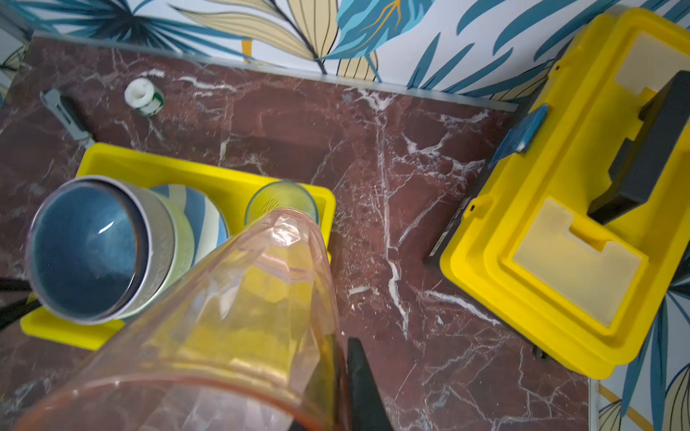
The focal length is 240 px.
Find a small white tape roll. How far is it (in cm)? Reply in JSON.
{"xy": [144, 95], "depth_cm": 44.3}
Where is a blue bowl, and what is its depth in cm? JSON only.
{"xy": [85, 253], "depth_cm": 30.2}
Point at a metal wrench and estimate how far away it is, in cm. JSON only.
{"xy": [65, 113], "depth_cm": 45.3}
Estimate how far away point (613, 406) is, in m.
0.36
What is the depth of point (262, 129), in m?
0.45
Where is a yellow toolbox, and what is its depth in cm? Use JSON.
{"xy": [560, 223], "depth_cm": 23.0}
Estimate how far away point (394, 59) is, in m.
0.43
